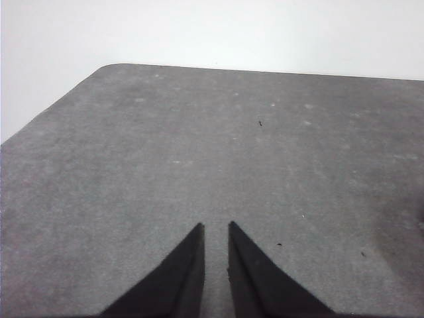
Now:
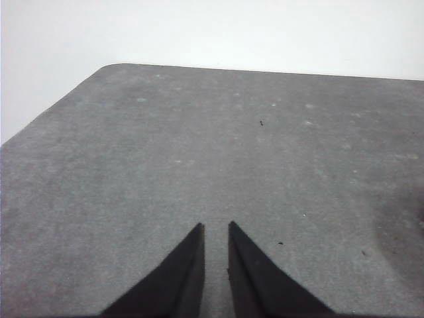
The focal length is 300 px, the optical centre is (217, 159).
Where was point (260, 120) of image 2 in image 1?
[259, 121]
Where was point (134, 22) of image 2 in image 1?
[133, 22]
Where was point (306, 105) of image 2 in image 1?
[305, 105]
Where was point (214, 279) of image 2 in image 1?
[213, 281]
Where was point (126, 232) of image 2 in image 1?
[124, 234]
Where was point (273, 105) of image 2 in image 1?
[273, 105]
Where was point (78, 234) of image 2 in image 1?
[76, 236]
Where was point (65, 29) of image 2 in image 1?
[64, 29]
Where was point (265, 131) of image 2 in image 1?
[264, 131]
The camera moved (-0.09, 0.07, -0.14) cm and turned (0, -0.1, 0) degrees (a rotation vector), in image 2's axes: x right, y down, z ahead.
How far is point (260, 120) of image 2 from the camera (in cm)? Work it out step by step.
Match in image 1: (259, 121)
Lens distortion: small
Corrected for the turn = (259, 121) rotated by (0, 0.1, 0) degrees = (260, 121)
Disparity in y = 121 - 120 = 1 px, too small to triangulate
Depth by eye ~ 49.3 cm
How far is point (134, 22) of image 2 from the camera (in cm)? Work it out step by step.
Match in image 1: (133, 22)
Lens distortion: small
Corrected for the turn = (133, 22) rotated by (0, 0.1, 0) degrees = (134, 22)
Disparity in x = 134 - 134 = 0 px, too small to triangulate
Depth by eye ~ 67.4 cm
